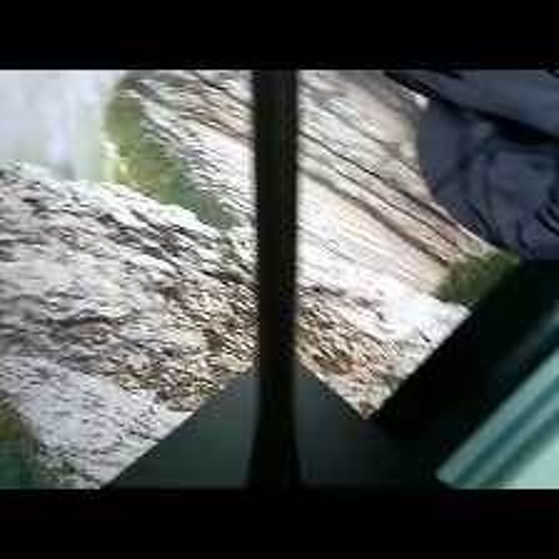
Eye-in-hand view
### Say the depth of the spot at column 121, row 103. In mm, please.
380 mm

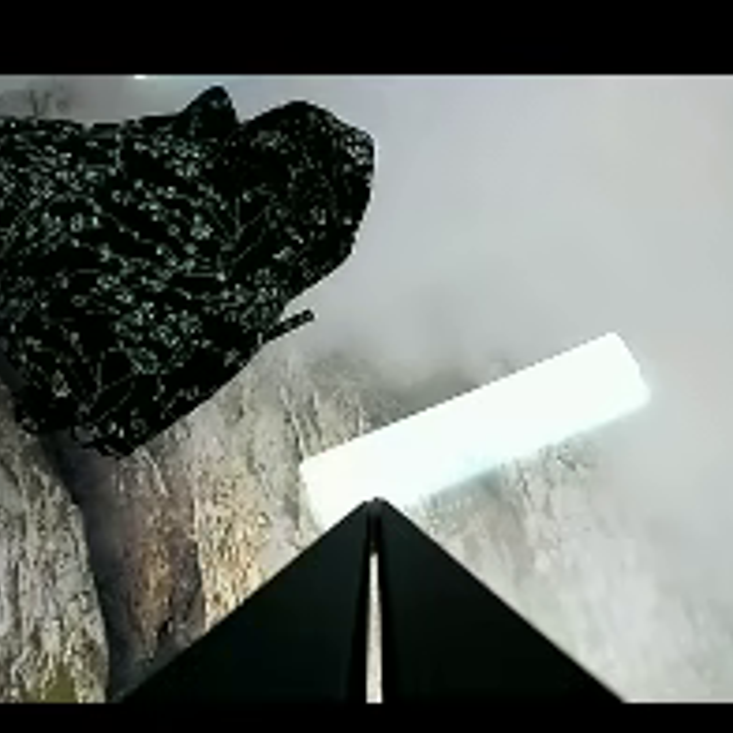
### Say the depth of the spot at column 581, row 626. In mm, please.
530 mm

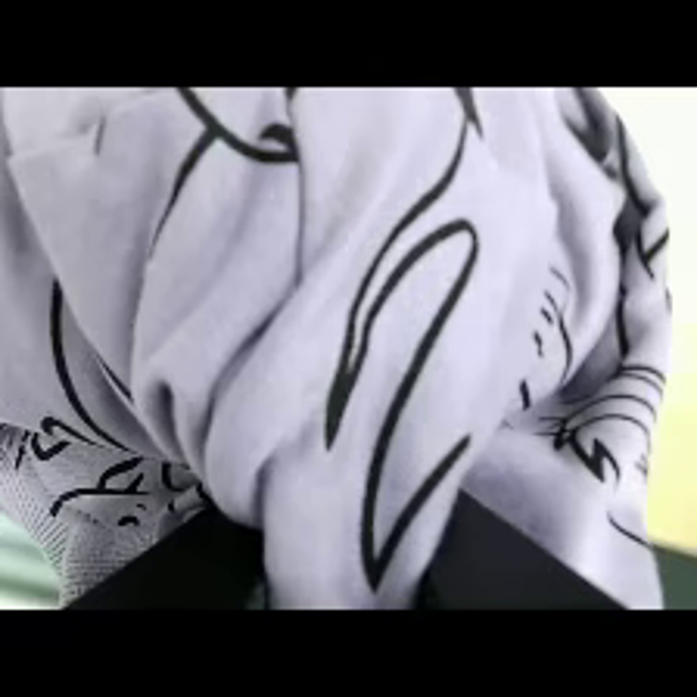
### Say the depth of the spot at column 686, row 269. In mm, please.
340 mm

